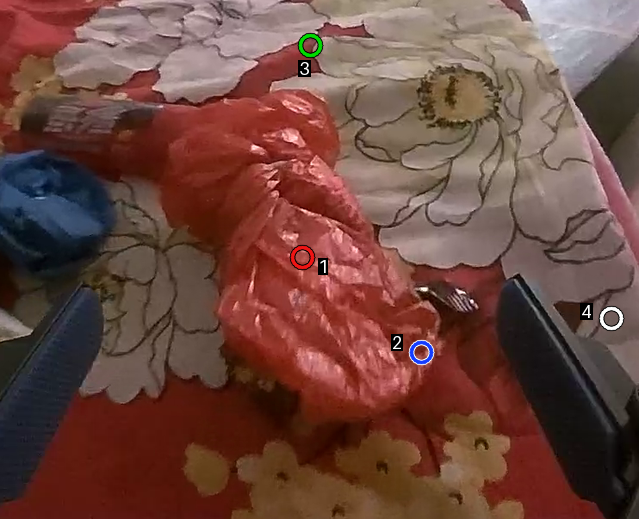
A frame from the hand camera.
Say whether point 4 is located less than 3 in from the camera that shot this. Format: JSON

{"value": false}

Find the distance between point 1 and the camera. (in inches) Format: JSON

{"value_in": 5.8}

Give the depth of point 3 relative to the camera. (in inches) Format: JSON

{"value_in": 10.6}

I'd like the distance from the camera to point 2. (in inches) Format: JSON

{"value_in": 5.5}

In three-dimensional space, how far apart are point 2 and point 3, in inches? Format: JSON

{"value_in": 7.6}

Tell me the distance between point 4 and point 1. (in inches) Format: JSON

{"value_in": 4.6}

